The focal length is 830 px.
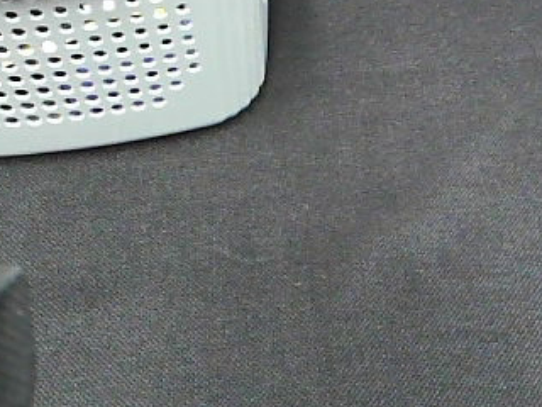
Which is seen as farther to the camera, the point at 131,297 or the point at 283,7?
the point at 283,7

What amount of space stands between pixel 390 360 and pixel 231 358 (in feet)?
0.224

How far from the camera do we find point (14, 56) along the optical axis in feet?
1.215

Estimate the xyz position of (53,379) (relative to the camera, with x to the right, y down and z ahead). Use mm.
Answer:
(-92, 73, 376)

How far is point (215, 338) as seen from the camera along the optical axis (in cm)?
37.9

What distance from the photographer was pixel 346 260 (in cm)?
39.4

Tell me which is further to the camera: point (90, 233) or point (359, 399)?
point (90, 233)

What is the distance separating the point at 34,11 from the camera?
0.345m

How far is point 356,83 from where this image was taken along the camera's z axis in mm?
450

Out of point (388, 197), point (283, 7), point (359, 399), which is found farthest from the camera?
point (283, 7)

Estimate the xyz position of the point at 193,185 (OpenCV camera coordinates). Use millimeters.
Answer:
(-38, -9, 422)

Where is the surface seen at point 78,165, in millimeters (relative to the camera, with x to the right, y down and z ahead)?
(-98, -20, 436)

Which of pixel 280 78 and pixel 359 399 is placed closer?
pixel 359 399

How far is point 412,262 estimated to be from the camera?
390mm

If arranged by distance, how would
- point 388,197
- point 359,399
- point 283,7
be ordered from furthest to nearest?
point 283,7 > point 388,197 > point 359,399

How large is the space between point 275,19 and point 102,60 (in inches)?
5.41

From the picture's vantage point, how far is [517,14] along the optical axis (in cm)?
47.2

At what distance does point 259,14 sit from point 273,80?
0.061 m

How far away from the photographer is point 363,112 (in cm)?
43.9

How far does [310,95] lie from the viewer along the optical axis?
448 mm

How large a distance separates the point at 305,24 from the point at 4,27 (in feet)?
0.602

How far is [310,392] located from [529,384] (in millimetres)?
91

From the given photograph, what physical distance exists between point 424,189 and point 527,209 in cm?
5.0
